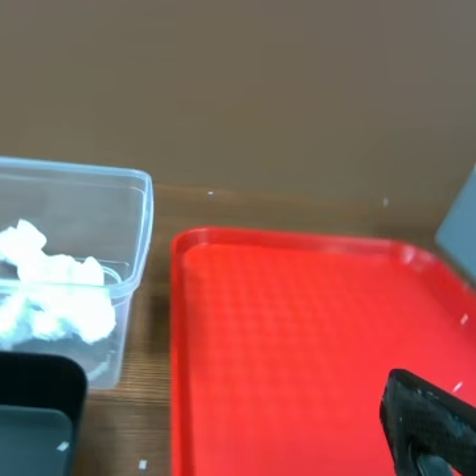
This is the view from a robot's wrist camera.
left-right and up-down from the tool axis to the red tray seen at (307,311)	4.7 in to the right, then 6.3 in down.
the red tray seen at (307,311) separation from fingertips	12.6 in.
